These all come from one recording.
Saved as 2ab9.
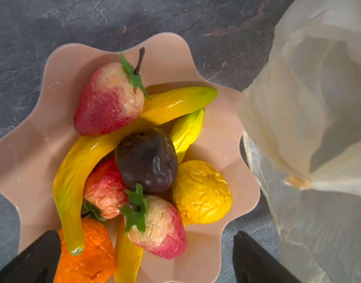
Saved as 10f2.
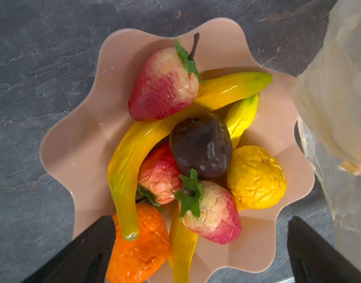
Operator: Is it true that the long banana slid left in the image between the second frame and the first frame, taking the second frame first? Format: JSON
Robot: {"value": "yes"}
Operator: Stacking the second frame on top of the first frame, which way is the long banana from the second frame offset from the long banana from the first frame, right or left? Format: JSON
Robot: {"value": "right"}
